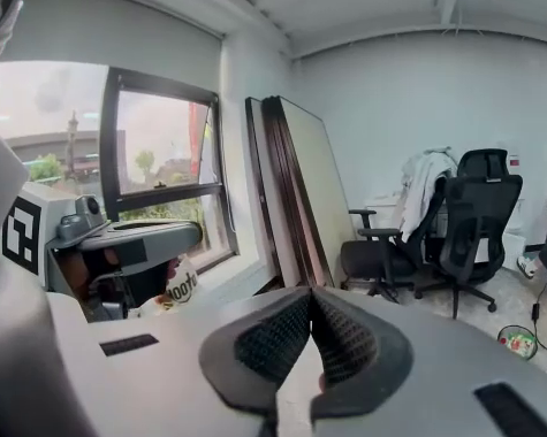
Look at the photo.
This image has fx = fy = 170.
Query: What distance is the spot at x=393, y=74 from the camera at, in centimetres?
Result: 132.6 cm
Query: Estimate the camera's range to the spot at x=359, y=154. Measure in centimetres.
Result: 184.1 cm
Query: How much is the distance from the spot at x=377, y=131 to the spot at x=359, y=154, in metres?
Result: 0.352 m
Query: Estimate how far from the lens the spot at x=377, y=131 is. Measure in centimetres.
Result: 164.9 cm
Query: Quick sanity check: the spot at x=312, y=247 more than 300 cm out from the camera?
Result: no
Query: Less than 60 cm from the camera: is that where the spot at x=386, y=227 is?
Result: no
